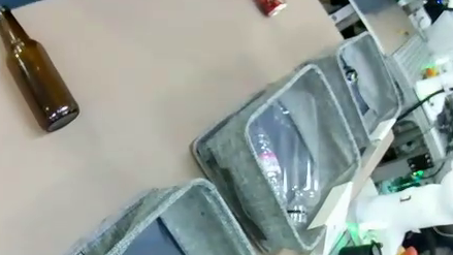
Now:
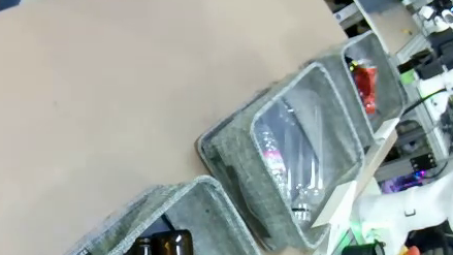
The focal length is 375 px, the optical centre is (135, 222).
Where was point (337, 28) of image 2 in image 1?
[333, 29]
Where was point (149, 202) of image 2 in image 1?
[144, 206]
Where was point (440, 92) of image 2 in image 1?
[437, 93]
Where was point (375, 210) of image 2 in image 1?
[371, 211]
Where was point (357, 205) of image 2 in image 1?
[353, 207]
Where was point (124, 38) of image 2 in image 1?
[119, 42]
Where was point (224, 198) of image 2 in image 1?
[219, 201]
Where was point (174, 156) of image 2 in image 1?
[170, 159]
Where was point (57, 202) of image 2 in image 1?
[53, 206]
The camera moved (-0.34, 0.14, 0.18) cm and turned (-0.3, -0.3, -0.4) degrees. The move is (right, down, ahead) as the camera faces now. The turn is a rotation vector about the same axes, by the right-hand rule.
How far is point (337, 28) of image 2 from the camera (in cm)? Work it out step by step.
In image 1: (333, 29)
Lens distortion: too large to triangulate
Estimated depth ≈ 84.2 cm
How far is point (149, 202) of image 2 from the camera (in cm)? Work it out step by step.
In image 1: (144, 206)
Lens distortion: small
With the camera's turn undone = (144, 206) rotated by (0.3, 0.3, 0.4) degrees = (146, 204)
Shift in x = 146 - 149 = -3 px, too small to triangulate
Estimated depth ≈ 48.3 cm
